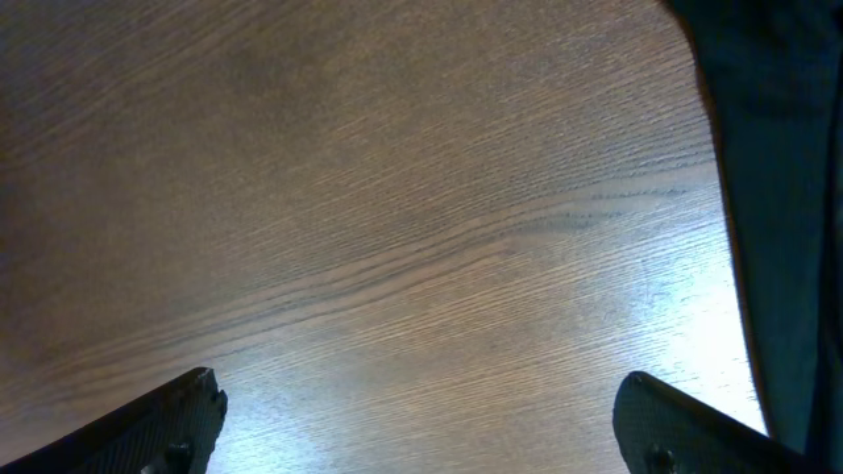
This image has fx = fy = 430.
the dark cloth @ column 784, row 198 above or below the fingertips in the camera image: Above
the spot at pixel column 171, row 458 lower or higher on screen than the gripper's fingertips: Lower
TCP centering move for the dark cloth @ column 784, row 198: Right: 18.3 cm / up: 0.0 cm
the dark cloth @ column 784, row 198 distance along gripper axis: 13.0 cm
